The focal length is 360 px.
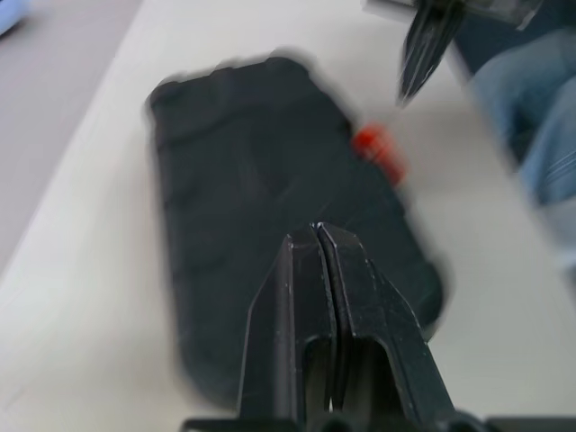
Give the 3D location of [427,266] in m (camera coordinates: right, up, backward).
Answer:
(0.072, -0.026, -0.181)

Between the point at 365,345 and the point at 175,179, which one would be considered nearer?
the point at 365,345

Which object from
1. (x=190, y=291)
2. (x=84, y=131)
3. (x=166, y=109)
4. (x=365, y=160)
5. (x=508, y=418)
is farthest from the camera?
(x=84, y=131)

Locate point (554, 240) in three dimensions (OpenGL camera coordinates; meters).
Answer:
(0.185, -0.017, -0.244)

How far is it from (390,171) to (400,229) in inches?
1.73

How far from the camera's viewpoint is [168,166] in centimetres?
22.7

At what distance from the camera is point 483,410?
184 mm

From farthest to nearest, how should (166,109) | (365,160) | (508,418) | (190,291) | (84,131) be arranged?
(84,131), (166,109), (365,160), (190,291), (508,418)

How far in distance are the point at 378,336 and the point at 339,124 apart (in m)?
0.200

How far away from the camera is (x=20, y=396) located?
0.653ft

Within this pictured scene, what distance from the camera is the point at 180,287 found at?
17.6cm

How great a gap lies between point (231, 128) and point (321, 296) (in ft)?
0.654

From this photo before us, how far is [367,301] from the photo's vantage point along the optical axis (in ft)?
0.210

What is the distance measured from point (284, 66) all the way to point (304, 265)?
0.828ft

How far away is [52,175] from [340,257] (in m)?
0.309

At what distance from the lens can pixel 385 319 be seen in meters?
0.062

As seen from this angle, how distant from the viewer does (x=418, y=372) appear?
0.056 metres

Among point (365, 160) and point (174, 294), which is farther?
point (365, 160)

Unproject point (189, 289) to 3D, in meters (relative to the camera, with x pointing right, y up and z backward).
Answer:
(-0.048, -0.035, -0.174)

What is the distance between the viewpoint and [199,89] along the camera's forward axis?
10.83 inches

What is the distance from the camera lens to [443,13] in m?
0.198
